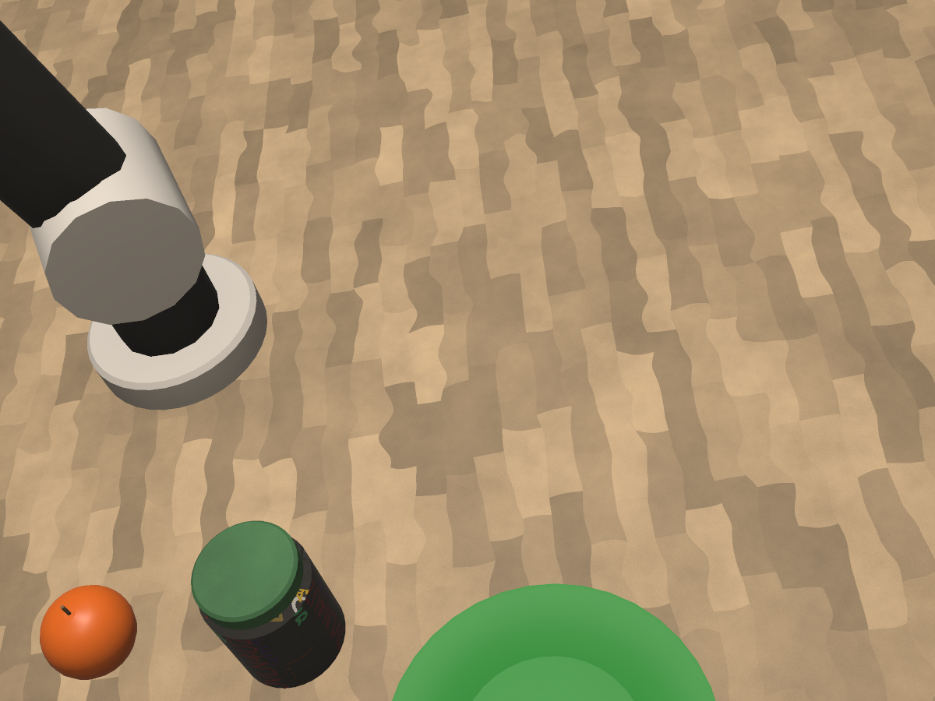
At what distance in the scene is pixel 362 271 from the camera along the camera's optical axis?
93.5 centimetres

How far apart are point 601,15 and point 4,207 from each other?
24.30 inches

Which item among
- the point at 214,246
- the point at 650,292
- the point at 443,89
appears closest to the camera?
the point at 650,292

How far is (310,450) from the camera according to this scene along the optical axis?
2.719ft

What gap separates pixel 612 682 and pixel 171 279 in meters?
0.413

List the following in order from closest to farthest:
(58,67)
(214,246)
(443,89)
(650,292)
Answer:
(650,292)
(214,246)
(443,89)
(58,67)

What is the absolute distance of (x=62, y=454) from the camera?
872mm

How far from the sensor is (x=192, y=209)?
3.365 ft

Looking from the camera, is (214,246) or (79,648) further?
(214,246)

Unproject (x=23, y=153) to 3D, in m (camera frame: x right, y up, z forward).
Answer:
(-0.281, 0.125, 0.699)

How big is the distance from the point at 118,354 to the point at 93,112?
0.191 metres

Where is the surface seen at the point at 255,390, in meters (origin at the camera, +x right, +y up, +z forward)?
(-0.169, -0.032, 0.875)

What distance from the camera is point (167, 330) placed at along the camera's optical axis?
2.790 feet

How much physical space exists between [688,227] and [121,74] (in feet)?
2.144

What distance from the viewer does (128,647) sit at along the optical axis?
0.728 meters

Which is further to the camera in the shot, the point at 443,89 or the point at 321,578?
the point at 443,89

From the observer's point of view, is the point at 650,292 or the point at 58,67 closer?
the point at 650,292

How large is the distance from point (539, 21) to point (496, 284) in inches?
13.76

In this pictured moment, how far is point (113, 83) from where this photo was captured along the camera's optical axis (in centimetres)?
117.8

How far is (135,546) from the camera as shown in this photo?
80.5cm

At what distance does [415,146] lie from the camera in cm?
102.2

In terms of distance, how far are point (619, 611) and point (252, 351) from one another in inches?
14.58

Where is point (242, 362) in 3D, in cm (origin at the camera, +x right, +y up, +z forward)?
(-17.9, -1.0, 87.9)
